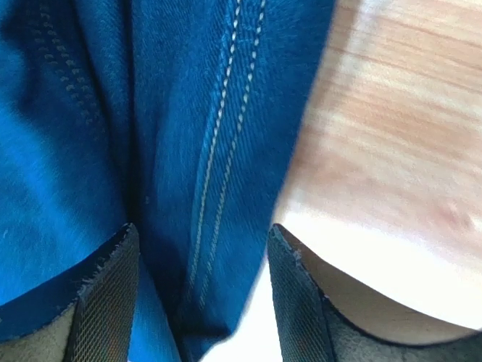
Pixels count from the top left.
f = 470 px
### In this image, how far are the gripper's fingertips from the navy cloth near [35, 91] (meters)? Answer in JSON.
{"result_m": 0.078}

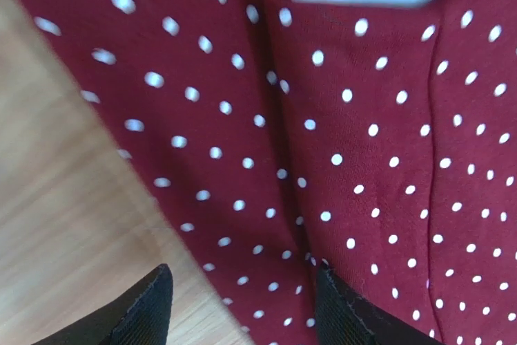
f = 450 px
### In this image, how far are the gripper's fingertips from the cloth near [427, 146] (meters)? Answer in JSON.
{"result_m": 0.075}

